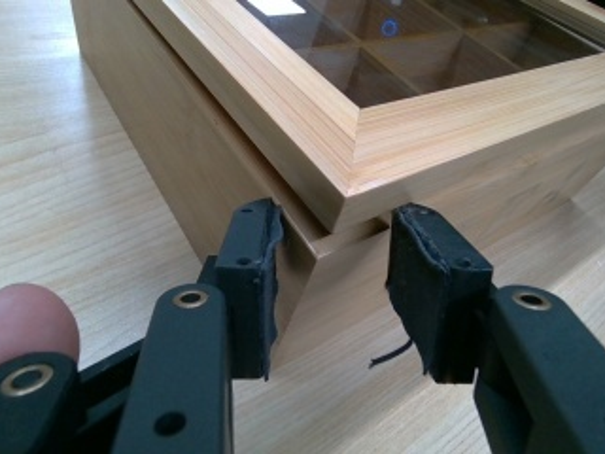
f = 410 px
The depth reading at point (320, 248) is 8.9 cm.
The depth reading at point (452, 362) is 7.8 cm.
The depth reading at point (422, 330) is 8.2 cm.
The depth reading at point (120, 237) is 17.2 cm.
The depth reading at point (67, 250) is 16.2 cm.
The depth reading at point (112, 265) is 16.3 cm.
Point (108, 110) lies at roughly 21.9 cm from the camera.
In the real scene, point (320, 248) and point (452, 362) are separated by 3.4 cm, point to point.
